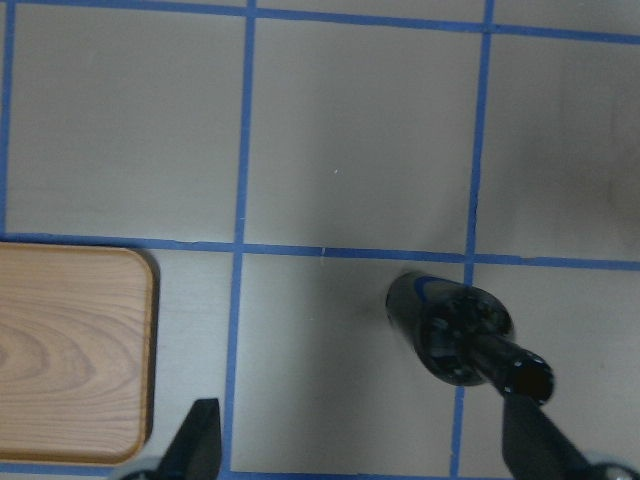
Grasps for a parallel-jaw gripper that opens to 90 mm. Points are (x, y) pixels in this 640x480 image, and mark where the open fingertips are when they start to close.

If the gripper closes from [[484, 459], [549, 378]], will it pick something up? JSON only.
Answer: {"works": false, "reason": "slips"}

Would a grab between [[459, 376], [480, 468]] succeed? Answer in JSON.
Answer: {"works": false, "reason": "finger_hits_object"}

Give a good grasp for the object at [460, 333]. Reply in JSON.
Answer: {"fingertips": [[473, 395], [524, 324]]}

